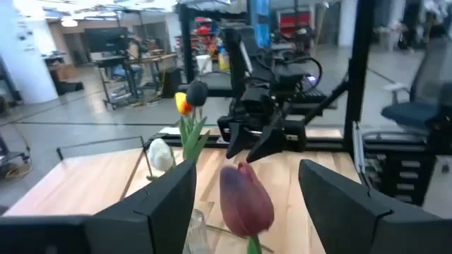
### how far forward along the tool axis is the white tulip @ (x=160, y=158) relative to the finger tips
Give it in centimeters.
Approximately 17.9 centimeters.

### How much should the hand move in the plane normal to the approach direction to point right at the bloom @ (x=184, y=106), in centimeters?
9.3 centimeters left, then 5.3 centimeters down.

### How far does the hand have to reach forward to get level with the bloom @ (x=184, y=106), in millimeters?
Approximately 325 millimeters.

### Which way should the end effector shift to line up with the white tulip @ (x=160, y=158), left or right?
Left.

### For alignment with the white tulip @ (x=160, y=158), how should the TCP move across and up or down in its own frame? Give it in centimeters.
10.1 centimeters left, then 8.7 centimeters down.

